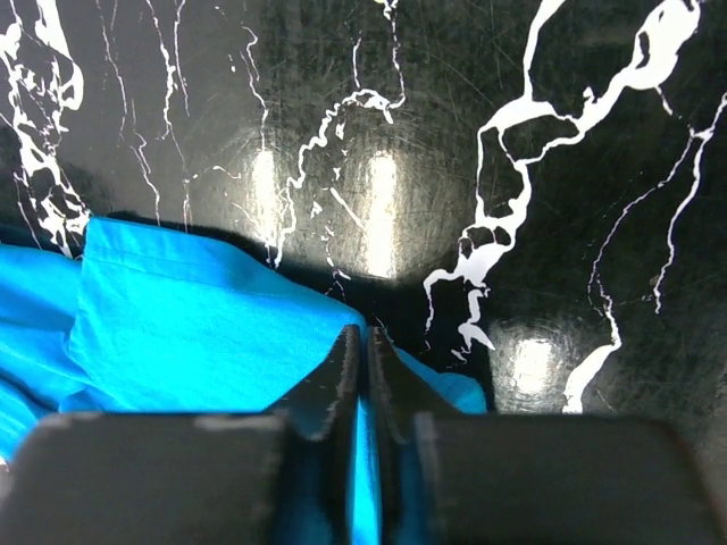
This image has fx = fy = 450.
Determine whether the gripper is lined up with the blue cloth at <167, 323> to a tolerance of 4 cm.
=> no
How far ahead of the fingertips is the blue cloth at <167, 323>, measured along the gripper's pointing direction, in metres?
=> about 0.029 m
